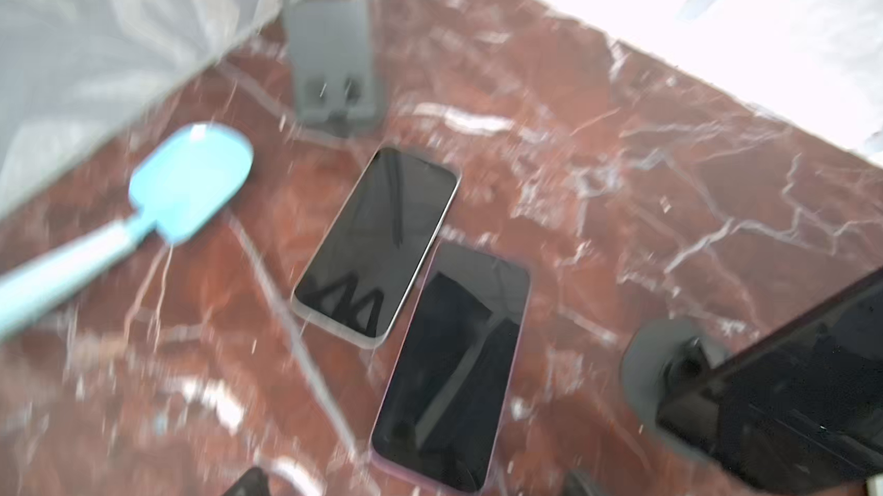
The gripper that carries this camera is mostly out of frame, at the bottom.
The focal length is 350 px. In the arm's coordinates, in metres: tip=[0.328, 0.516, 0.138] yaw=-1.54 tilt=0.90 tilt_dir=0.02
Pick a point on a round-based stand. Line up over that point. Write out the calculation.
Round-based stand: pixel (649, 369)
Spot straight below the gripper: (405, 470)
Offset right in the image: about 0.163 m
Offset up in the image: about 0.056 m
Image right, in the arm's axes = (cos(yaw), sin(yaw)) = (cos(-1.54), sin(-1.54)) = (0.031, -1.000)
Image up, in the arm's axes = (-sin(yaw), cos(yaw)) = (1.000, 0.031)
Move = offset right * image right + offset up * image up = 0.163 * (0.031, -1.000) + 0.056 * (1.000, 0.031) = (0.061, -0.161) m
Goal = tip + move = (0.328, 0.516) + (0.061, -0.161) = (0.389, 0.355) m
Distance to move = sqrt(0.061^2 + (-0.161)^2) = 0.172 m
Lined up before the move (within 0.02 m)? 0.172 >= 0.02, so no
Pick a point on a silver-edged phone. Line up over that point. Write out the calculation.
Silver-edged phone: pixel (378, 248)
Spot straight below the gripper: (405, 470)
Offset right in the image: about -0.019 m
Offset up in the image: about 0.135 m
Image right, in the arm's axes = (cos(yaw), sin(yaw)) = (cos(-1.54), sin(-1.54)) = (0.031, -1.000)
Image up, in the arm's axes = (-sin(yaw), cos(yaw)) = (1.000, 0.031)
Move = offset right * image right + offset up * image up = -0.019 * (0.031, -1.000) + 0.135 * (1.000, 0.031) = (0.134, 0.023) m
Goal = tip + move = (0.328, 0.516) + (0.134, 0.023) = (0.462, 0.539) m
Distance to move = sqrt(0.134^2 + 0.023^2) = 0.136 m
Lined up before the move (within 0.02 m)? 0.136 >= 0.02, so no
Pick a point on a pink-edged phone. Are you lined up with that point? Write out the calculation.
Pink-edged phone: pixel (451, 369)
Spot straight below the gripper: (405, 470)
Offset right in the image: about 0.030 m
Offset up in the image: about 0.055 m
Image right, in the arm's axes = (cos(yaw), sin(yaw)) = (cos(-1.54), sin(-1.54)) = (0.031, -1.000)
Image up, in the arm's axes = (-sin(yaw), cos(yaw)) = (1.000, 0.031)
Move = offset right * image right + offset up * image up = 0.030 * (0.031, -1.000) + 0.055 * (1.000, 0.031) = (0.056, -0.028) m
Goal = tip + move = (0.328, 0.516) + (0.056, -0.028) = (0.384, 0.488) m
Distance to move = sqrt(0.056^2 + (-0.028)^2) = 0.063 m
Lined up (within 0.02 m)? 0.063 >= 0.02, so no
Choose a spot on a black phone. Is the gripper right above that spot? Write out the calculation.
Black phone: pixel (810, 396)
Spot straight below the gripper: (405, 470)
Offset right in the image: about 0.169 m
Offset up in the image: about 0.027 m
Image right, in the arm's axes = (cos(yaw), sin(yaw)) = (cos(-1.54), sin(-1.54)) = (0.031, -1.000)
Image up, in the arm's axes = (-sin(yaw), cos(yaw)) = (1.000, 0.031)
Move = offset right * image right + offset up * image up = 0.169 * (0.031, -1.000) + 0.027 * (1.000, 0.031) = (0.032, -0.168) m
Goal = tip + move = (0.328, 0.516) + (0.032, -0.168) = (0.360, 0.348) m
Distance to move = sqrt(0.032^2 + (-0.168)^2) = 0.171 m
Lined up (within 0.02 m)? 0.171 >= 0.02, so no
